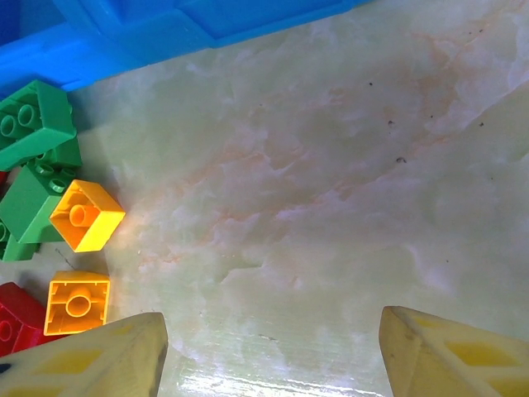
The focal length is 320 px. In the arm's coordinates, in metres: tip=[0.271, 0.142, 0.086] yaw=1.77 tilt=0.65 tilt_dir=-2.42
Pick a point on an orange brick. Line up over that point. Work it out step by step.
Orange brick: at (78, 295)
Going straight down, the gripper lands at: (324, 287)
Offset right in the picture: about -0.143 m
Offset up in the picture: about -0.007 m
Picture right, in the arm's axes = (cos(yaw), sin(yaw)) = (cos(1.77), sin(1.77)) = (-0.198, 0.980)
Picture up, in the arm's axes = (-sin(yaw), cos(yaw)) = (-0.980, -0.198)
Move = offset right * picture right + offset up * picture up = -0.143 * (-0.198, 0.980) + (-0.007) * (-0.980, -0.198) = (0.035, -0.139) m
Goal = tip + move = (0.271, 0.142) + (0.035, -0.139) = (0.306, 0.003) m
Distance to move = sqrt(0.035^2 + (-0.139)^2) = 0.143 m
Already lined up (within 0.02 m)? 0.143 >= 0.02, so no
